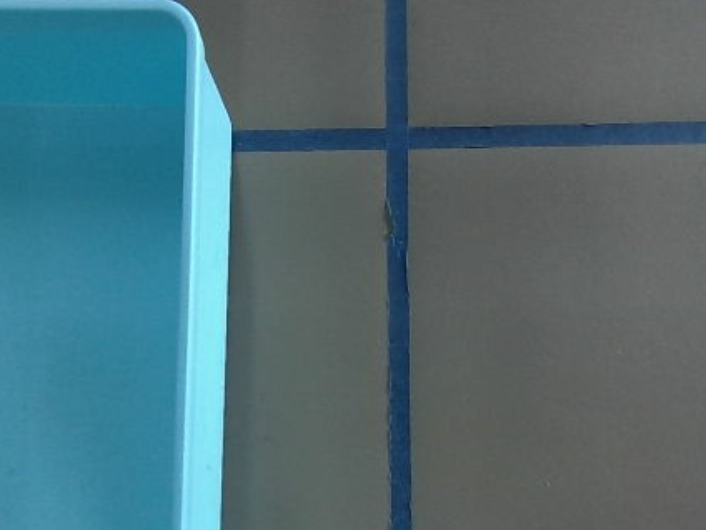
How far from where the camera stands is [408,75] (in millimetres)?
356

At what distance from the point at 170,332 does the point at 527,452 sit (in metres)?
0.17

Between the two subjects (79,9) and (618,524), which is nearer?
(79,9)

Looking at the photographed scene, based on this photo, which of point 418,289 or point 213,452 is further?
point 418,289

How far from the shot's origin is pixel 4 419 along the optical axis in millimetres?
349

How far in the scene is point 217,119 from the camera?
30.3 cm

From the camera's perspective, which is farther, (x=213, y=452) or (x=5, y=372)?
(x=5, y=372)

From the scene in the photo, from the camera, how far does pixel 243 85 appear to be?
35.7 centimetres

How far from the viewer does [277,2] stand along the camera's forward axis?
359 mm

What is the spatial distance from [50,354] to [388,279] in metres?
0.16

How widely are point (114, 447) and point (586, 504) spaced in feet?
0.71

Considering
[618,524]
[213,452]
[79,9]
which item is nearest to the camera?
[79,9]

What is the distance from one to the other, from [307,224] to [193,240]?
97mm

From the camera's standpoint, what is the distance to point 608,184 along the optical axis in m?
0.35

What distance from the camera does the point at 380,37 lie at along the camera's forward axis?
357 millimetres

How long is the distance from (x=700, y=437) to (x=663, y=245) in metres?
0.09

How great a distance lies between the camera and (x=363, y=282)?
0.35 metres

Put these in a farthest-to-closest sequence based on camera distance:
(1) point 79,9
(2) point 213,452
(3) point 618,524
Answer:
(3) point 618,524 → (2) point 213,452 → (1) point 79,9

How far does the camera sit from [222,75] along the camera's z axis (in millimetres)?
357

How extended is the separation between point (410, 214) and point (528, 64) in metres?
0.09

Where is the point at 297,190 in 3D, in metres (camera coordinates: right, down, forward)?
(-0.025, -0.034, 0.354)

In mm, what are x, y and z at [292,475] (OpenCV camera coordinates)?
(-28, 96, 348)

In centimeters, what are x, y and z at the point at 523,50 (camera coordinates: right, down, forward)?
(7.8, -9.8, 35.6)
